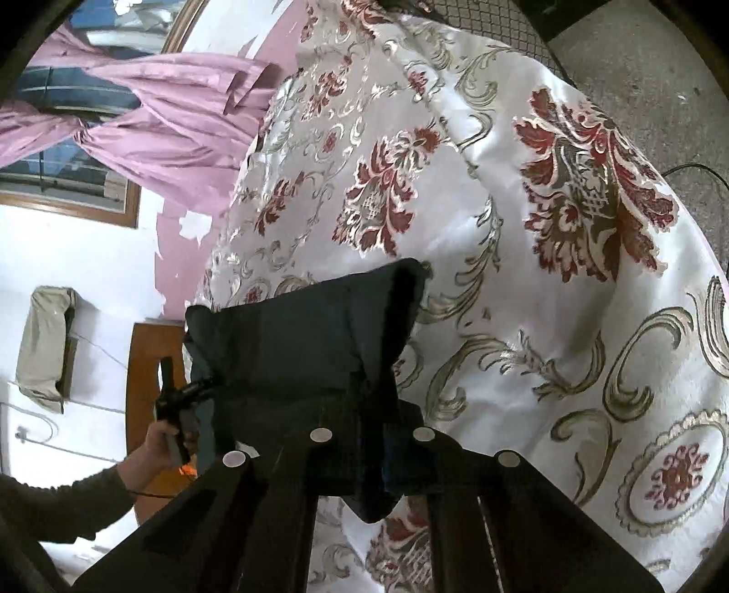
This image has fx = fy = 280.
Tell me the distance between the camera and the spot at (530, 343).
Approx. 14.2 cm.
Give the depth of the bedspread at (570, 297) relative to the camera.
Approx. 13.2 cm.
